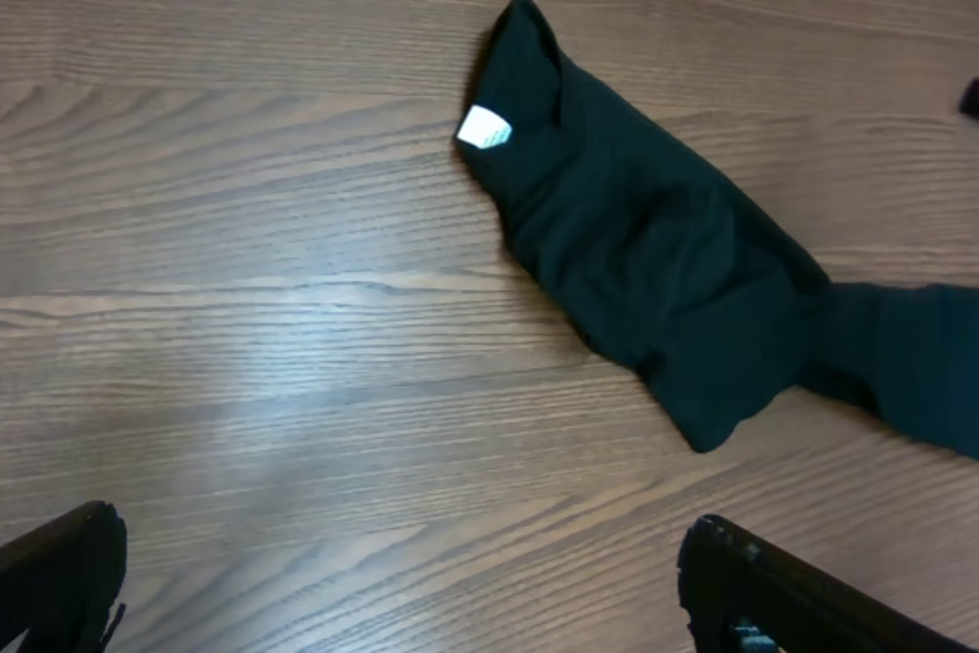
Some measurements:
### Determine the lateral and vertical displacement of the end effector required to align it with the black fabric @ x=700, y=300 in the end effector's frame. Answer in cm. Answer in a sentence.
The alignment correction needed for the black fabric @ x=700, y=300 in the gripper frame is 22.8 centimeters right and 10.8 centimeters down.

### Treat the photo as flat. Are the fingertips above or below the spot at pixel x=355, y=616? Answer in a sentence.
In the photo, the fingertips are above the spot at pixel x=355, y=616.

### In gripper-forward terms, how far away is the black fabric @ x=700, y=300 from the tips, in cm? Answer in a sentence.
Measured along the approach axis, the fingertips are short of the black fabric @ x=700, y=300 by 34.8 centimeters.

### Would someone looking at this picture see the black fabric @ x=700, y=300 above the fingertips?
Yes.

